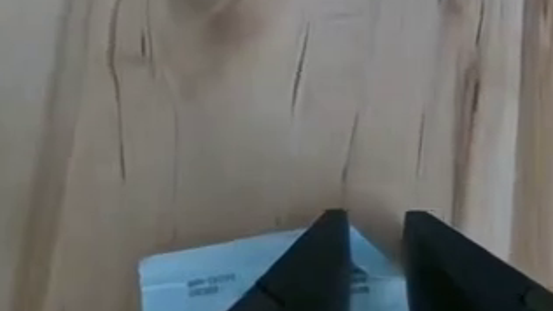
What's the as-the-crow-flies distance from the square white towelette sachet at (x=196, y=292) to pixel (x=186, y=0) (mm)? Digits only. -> 49
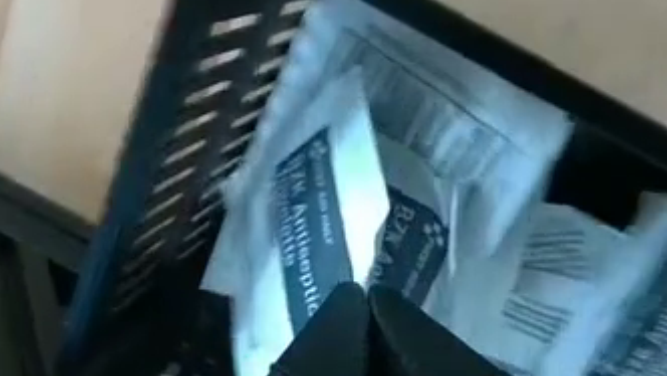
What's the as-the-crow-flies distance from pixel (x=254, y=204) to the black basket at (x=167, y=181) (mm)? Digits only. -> 36
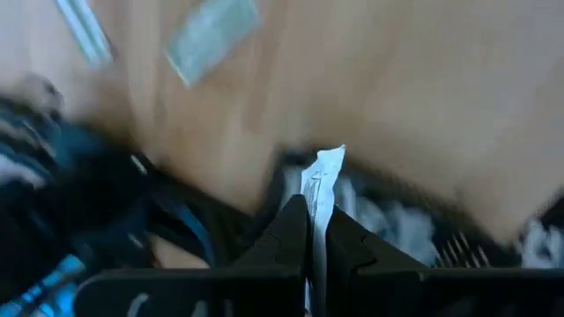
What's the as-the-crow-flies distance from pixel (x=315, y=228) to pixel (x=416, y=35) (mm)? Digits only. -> 151
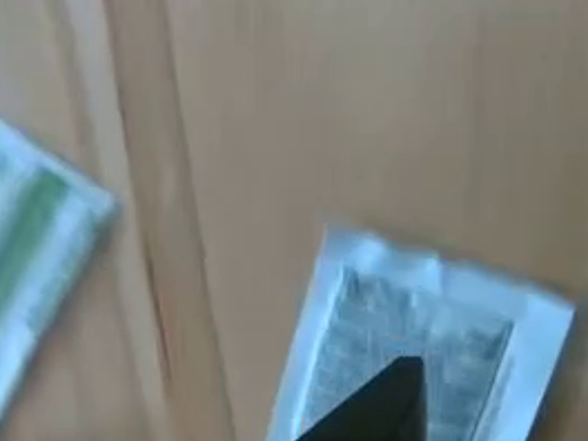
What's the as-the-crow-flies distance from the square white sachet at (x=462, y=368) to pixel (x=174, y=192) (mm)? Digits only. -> 66
